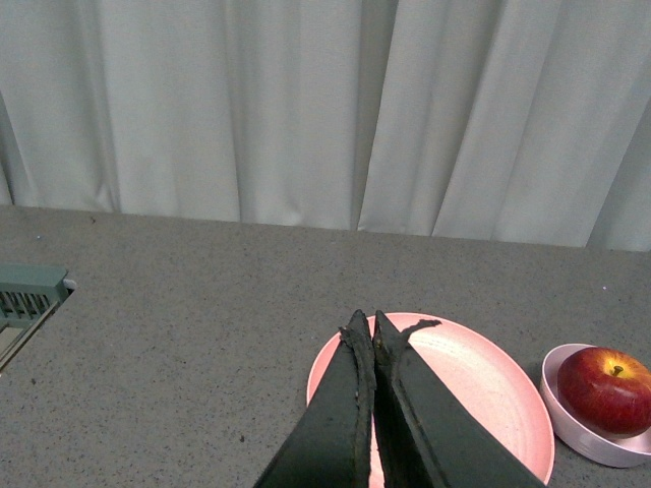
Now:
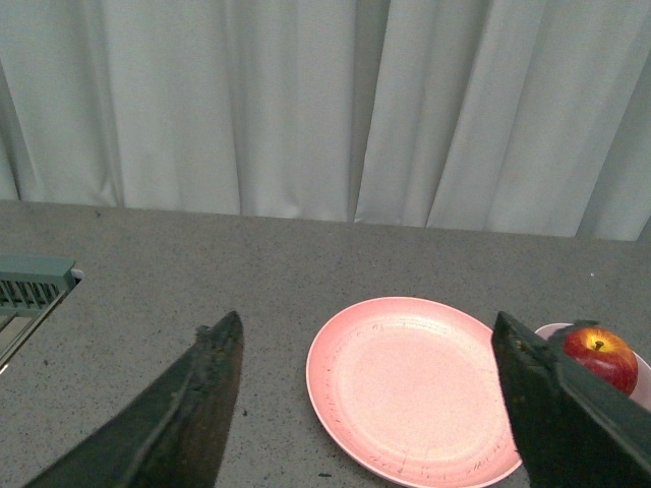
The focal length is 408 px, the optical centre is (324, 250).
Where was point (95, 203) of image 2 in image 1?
[90, 209]
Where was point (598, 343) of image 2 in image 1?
[617, 368]
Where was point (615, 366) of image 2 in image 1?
[637, 395]
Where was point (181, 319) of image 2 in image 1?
[177, 334]
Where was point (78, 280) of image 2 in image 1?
[71, 290]
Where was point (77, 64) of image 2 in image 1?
[72, 66]
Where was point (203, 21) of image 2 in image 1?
[202, 22]
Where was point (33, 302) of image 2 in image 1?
[24, 312]
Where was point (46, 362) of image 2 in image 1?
[33, 381]
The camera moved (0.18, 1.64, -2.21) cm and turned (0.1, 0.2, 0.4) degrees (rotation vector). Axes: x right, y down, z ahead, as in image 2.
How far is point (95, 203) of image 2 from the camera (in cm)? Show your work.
Match in image 1: (90, 209)
Lens distortion: small
Corrected for the turn = (90, 209) rotated by (-0.1, -0.2, -0.4) degrees = (88, 211)
Disparity in y = 211 - 203 = 8 px, too small to triangulate
Estimated depth ≈ 72.4 cm
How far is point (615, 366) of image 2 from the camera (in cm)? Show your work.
Match in image 1: (637, 395)
Lens distortion: small
Corrected for the turn = (637, 395) rotated by (-0.1, -0.2, -0.4) degrees = (636, 393)
Disparity in y = 393 - 366 = 27 px
Pixels from centre = 393 - 250 = 143 px
Depth = (focal length · move down - pixels from centre · move ahead) / disparity = (408 · 1.64 - 143 · (-2.21)) / 27 = (669.12 - (-316.03)) / 27 = 985.15 / 27 = 36.5 cm
